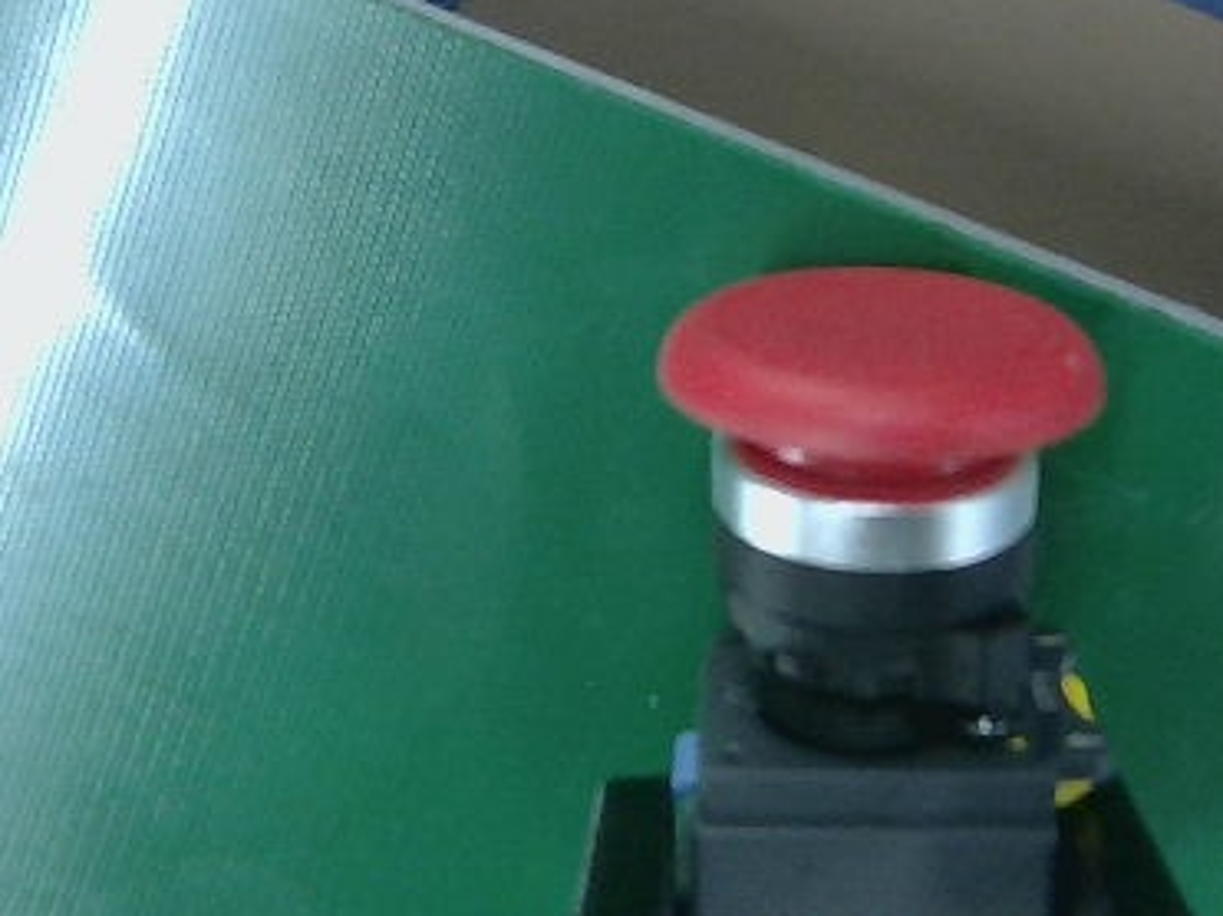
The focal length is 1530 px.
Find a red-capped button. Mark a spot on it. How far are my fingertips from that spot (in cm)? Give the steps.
Where the fingertips would meet: at (857, 864), depth ≈ 16.0 cm
Red-capped button: at (894, 380), depth ≈ 13.4 cm
Forward = object depth − fingertip depth = 13.4 − 16.0 = -2.6 cm
Right of the fingertips ≈ 0.1 cm
Down from the fingertips ≈ -5.2 cm
Straight-line distance = √(forward² + right² + down²) = √((-2.6)² + 0.1² + (-5.2)²) = 5.8 cm
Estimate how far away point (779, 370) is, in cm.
13.5
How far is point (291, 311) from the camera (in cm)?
16.0
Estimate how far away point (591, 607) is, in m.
0.164
